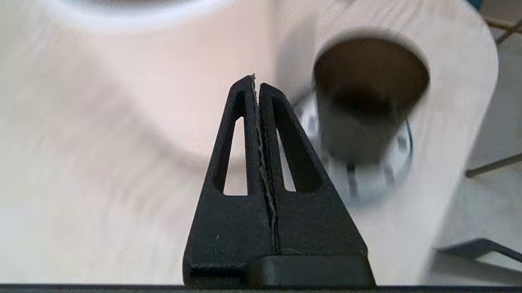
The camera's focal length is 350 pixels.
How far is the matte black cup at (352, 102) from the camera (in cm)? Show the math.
Real size ≈ 10.5 cm
Edges: (323, 148), (393, 41)
Size in the image = √((393 - 323)² + (148 - 41)²) = 128 px
Depth = focal length · real size / size in the image = 350 · 10.5 / 128 = 28.7 cm
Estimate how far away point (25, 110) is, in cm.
49.7
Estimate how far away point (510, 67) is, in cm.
116.8
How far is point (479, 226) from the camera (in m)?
0.955
